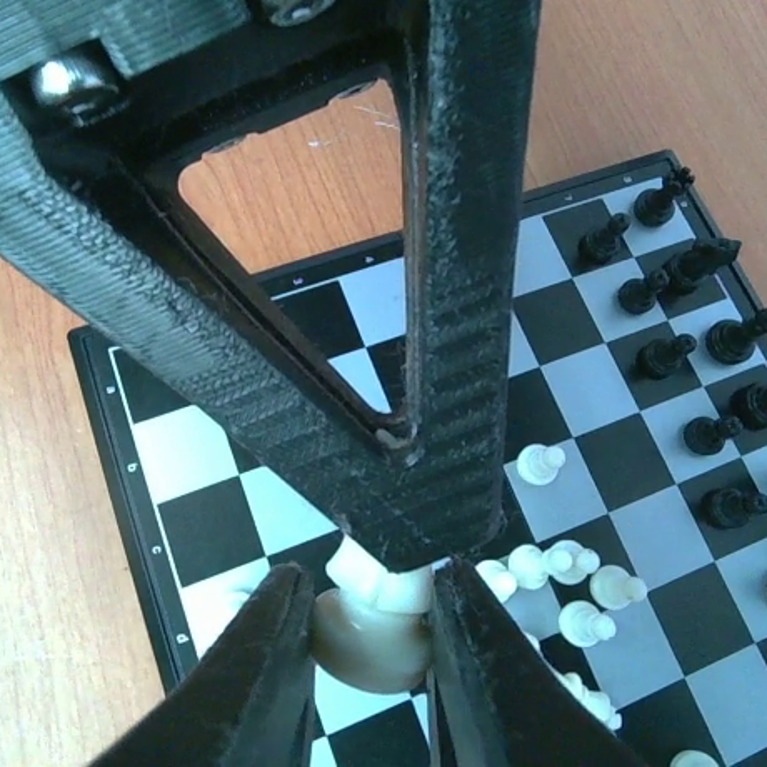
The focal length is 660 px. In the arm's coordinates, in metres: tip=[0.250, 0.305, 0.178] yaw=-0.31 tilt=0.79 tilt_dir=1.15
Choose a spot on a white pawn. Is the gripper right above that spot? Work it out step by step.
White pawn: pixel (616, 587)
Where the gripper would land: (369, 597)
Error right in the picture ≈ 0.103 m
Error up in the picture ≈ 0.004 m
Picture right, in the arm's axes = (cos(yaw), sin(yaw)) = (cos(-0.31), sin(-0.31)) = (0.952, -0.305)
Picture up, in the arm's axes = (-sin(yaw), cos(yaw)) = (0.305, 0.952)
Move = error right × picture right + error up × picture up = 0.103 × (0.952, -0.305) + 0.004 × (0.305, 0.952) = (0.099, -0.028) m
Target = tip + move = (0.250, 0.305) + (0.099, -0.028) = (0.349, 0.277) m
Distance to move = √(0.099² + (-0.028)²) = 0.103 m
Lined up (within 0.02 m)? 0.103 ≥ 0.02, so no
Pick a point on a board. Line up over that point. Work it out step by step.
Board: pixel (692, 671)
Where the gripper would land: (369, 597)
Error right in the picture ≈ 0.135 m
Error up in the picture ≈ -0.026 m
Picture right, in the arm's axes = (cos(yaw), sin(yaw)) = (cos(-0.31), sin(-0.31)) = (0.952, -0.305)
Picture up, in the arm's axes = (-sin(yaw), cos(yaw)) = (0.305, 0.952)
Move = error right × picture right + error up × picture up = 0.135 × (0.952, -0.305) + (-0.026) × (0.305, 0.952) = (0.121, -0.066) m
Target = tip + move = (0.250, 0.305) + (0.121, -0.066) = (0.371, 0.239) m
Distance to move = √(0.121² + (-0.066)²) = 0.138 m
Lined up to begin with (within 0.02 m)? 0.138 ≥ 0.02, so no
